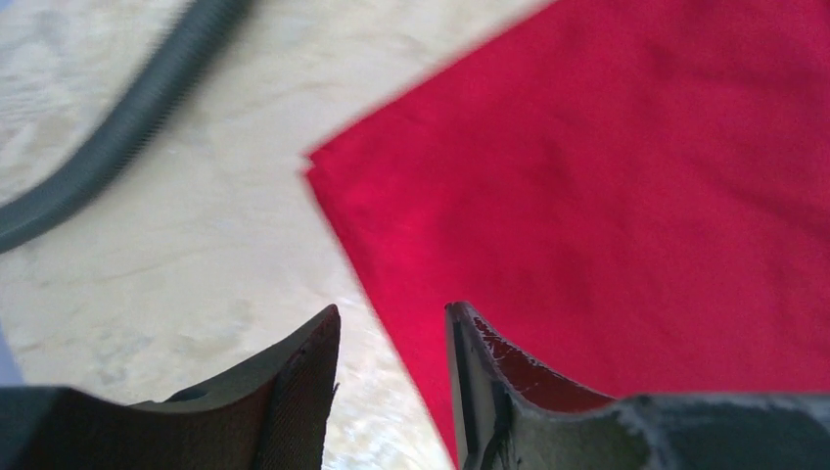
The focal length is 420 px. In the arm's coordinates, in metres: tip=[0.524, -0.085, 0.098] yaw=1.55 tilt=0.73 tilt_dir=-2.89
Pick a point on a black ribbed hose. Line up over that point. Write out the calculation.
Black ribbed hose: pixel (70, 188)
Going straight down, the gripper lands at: (441, 266)
Offset right in the picture ≈ -0.212 m
Offset up in the picture ≈ 0.040 m
Picture right, in the arm's axes = (cos(yaw), sin(yaw)) = (cos(1.55), sin(1.55)) = (0.021, 1.000)
Picture up, in the arm's axes = (-sin(yaw), cos(yaw)) = (-1.000, 0.021)
Move = offset right × picture right + offset up × picture up = -0.212 × (0.021, 1.000) + 0.040 × (-1.000, 0.021) = (-0.044, -0.211) m
Goal = tip + move = (0.524, -0.085) + (-0.044, -0.211) = (0.480, -0.296) m
Distance to move = √((-0.044)² + (-0.211)²) = 0.216 m
Lined up already (within 0.02 m)? 0.216 ≥ 0.02, so no
